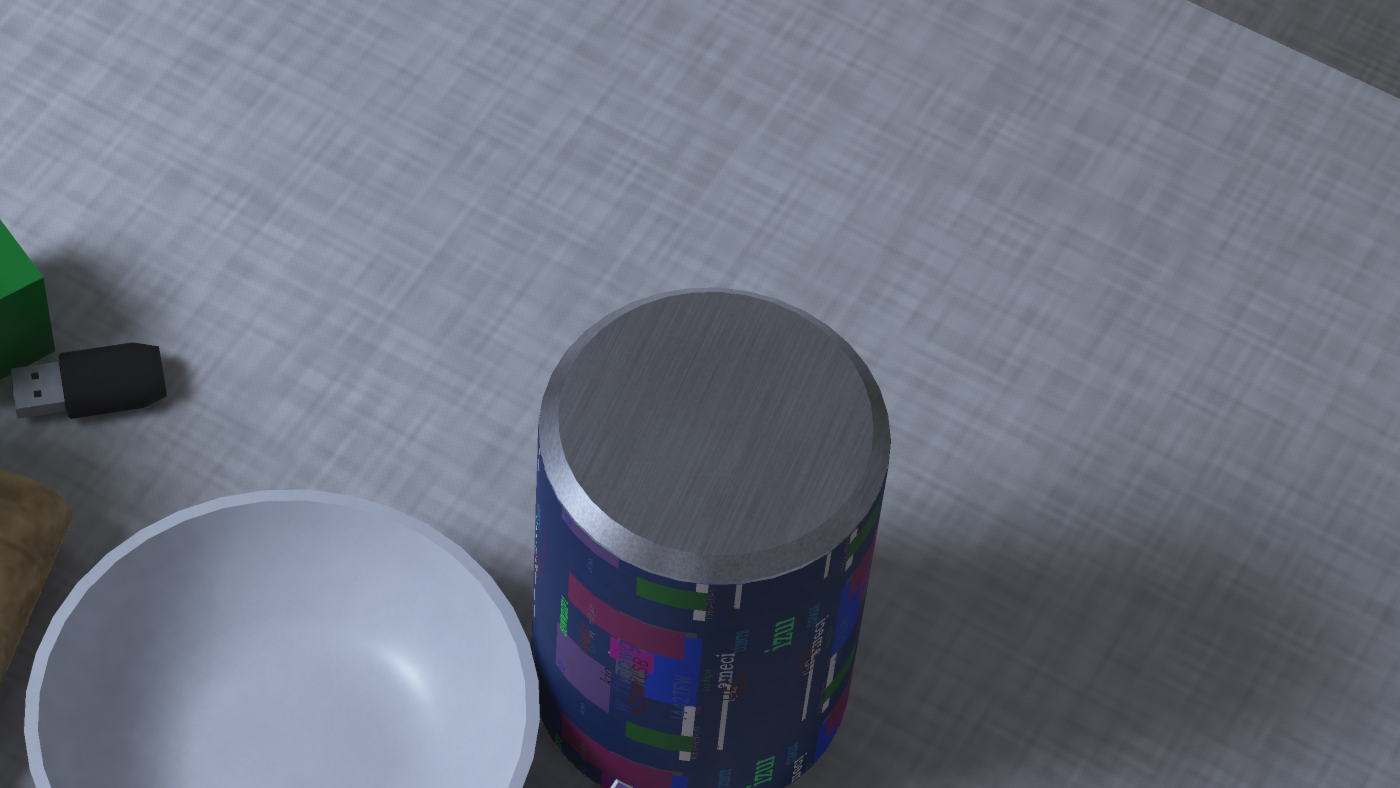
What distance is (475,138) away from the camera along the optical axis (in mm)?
957

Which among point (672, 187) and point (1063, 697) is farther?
point (672, 187)

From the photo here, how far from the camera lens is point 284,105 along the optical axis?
0.96 m

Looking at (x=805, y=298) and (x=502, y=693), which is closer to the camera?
(x=502, y=693)

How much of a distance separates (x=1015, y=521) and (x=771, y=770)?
10.1cm

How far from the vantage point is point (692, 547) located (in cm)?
76.3

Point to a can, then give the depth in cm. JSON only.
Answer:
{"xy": [703, 540], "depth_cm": 76.4}

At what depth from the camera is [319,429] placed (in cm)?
90.5

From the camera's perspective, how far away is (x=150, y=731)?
2.792ft

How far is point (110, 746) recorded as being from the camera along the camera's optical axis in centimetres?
84.3

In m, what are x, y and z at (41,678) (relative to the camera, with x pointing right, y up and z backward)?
(-0.146, -0.063, -0.829)

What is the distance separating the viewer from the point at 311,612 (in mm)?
867

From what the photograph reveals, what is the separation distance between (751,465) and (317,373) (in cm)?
17.5

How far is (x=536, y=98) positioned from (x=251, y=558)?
6.50 inches

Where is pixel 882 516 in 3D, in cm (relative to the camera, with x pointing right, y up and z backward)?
(4.4, -2.9, -90.0)

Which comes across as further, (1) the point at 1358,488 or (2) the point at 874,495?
(1) the point at 1358,488

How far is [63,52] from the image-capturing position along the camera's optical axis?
966 mm

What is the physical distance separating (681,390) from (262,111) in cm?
21.7
